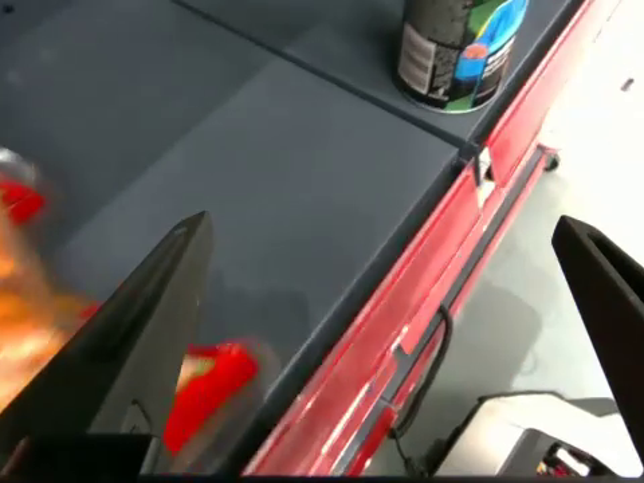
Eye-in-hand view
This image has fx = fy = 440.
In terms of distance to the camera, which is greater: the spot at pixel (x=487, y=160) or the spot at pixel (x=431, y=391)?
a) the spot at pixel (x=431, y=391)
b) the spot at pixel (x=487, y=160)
a
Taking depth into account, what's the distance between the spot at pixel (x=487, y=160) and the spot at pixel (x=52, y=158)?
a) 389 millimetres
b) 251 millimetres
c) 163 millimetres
b
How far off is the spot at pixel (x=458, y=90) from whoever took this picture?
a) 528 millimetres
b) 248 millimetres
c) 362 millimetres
b
